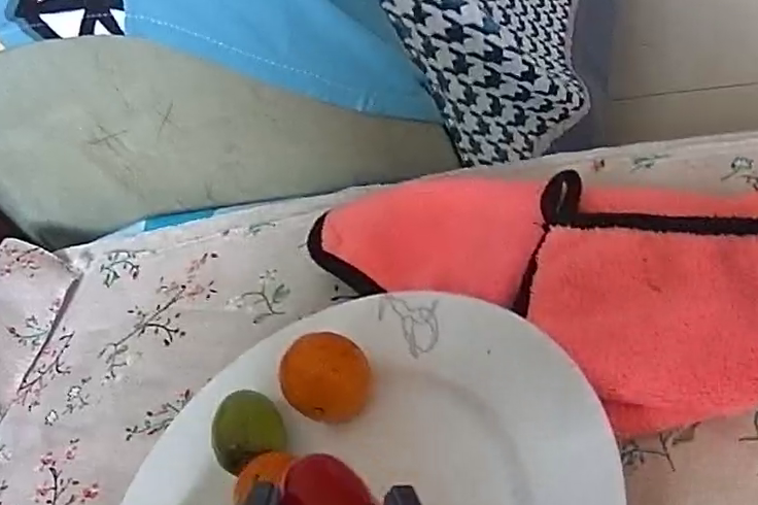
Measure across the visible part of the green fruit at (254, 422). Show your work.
Actual size ≈ 2.7 cm
Opposite edges: (212, 444), (278, 411)
Size in pixels = √((278 - 212)² + (444 - 411)²) = 74 px
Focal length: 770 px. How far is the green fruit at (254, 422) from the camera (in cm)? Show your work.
Distance = focal length · actual size / size in pixels = 770 · 2.7 / 74 = 28.1 cm
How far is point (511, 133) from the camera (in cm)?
48.5
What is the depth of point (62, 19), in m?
0.35
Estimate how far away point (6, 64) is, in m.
0.39
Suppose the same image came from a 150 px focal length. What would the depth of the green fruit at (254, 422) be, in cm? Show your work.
Distance = focal length · actual size / size in pixels = 150 · 2.7 / 74 = 5.5 cm
